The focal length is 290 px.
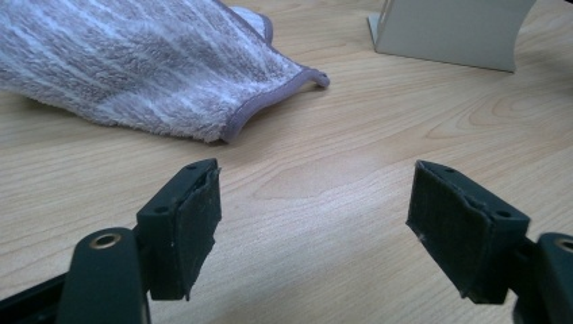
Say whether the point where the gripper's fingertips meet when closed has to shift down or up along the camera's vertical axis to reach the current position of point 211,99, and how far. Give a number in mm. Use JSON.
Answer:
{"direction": "up", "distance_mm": 41}

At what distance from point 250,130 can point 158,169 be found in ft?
0.193

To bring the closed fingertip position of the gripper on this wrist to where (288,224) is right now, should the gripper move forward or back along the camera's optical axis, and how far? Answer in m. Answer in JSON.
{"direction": "forward", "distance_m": 0.030}

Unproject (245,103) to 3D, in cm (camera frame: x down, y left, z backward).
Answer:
(-3.2, 2.2, -15.6)

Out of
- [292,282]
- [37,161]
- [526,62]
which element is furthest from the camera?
[526,62]

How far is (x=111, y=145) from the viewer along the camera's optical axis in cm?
16.3

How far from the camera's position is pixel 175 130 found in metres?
0.161

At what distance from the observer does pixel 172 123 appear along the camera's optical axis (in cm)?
15.9

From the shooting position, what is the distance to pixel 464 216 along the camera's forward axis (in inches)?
2.87

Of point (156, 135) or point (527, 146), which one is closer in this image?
point (156, 135)

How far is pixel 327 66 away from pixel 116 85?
15.9cm

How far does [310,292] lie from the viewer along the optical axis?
123mm

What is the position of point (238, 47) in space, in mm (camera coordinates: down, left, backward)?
(-66, 28, -169)

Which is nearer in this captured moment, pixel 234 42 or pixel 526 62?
pixel 234 42

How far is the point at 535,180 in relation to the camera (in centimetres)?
18.6

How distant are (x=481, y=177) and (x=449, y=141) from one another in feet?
0.108

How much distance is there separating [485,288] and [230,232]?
0.329ft

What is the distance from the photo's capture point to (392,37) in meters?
0.266

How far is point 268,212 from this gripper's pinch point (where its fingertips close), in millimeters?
42

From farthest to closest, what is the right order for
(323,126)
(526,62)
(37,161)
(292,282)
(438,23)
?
(526,62) > (438,23) > (323,126) > (37,161) > (292,282)

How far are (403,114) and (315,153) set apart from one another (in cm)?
8.4

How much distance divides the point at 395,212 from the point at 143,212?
12.8cm

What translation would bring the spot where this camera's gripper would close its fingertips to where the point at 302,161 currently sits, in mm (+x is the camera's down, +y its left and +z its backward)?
(-8, 1, -59)

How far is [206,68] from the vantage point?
17.0 centimetres

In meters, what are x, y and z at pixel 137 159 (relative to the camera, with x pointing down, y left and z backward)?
(-0.001, 0.081, -0.158)

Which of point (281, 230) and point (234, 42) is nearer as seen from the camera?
point (281, 230)

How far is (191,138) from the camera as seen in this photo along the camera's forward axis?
17.4 cm
